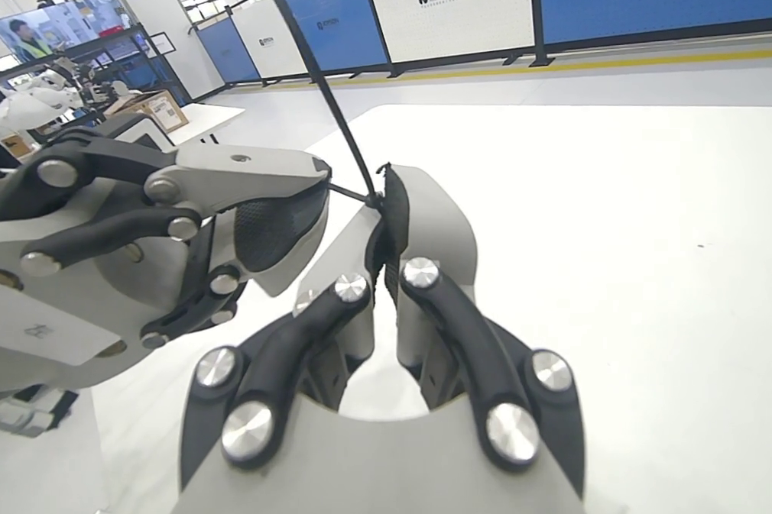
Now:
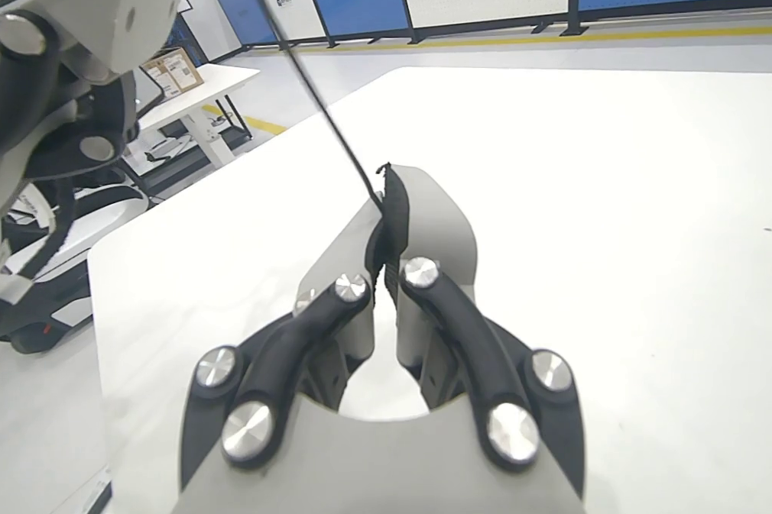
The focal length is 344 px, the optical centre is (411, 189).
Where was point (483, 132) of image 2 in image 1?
[459, 164]
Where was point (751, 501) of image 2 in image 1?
[699, 480]
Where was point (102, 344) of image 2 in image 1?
[97, 392]
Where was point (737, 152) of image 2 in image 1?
[678, 173]
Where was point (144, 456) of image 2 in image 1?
[147, 497]
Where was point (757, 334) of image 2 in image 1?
[698, 334]
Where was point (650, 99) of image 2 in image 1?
[604, 128]
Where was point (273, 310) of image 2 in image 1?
hidden
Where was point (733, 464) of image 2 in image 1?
[682, 449]
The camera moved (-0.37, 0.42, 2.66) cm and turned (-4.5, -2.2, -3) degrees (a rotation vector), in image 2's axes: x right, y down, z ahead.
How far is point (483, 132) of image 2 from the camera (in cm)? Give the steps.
Same point in image 1: (459, 164)
Lens distortion: small
With the camera's turn undone = (459, 164) rotated by (4.5, 2.2, 3) degrees = (475, 139)
Disparity in x = 475 - 483 = -8 px, too small to triangulate
Depth ≈ 38.0 cm
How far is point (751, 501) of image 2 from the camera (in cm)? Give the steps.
Same point in image 1: (699, 480)
Lens distortion: small
With the camera's turn undone = (699, 480) rotated by (4.5, 2.2, 3) degrees = (688, 459)
Disparity in x = 688 - 751 = -63 px
Pixels from centre = 688 - 411 = 277 px
Depth = (focal length · move right - pixels from centre · move ahead) / disparity = (344 · (-0.37) - 277 · 2.66) / (-63) = (-127.28 - 736.82) / (-63) = -864.1 / (-63) = 13.7 cm
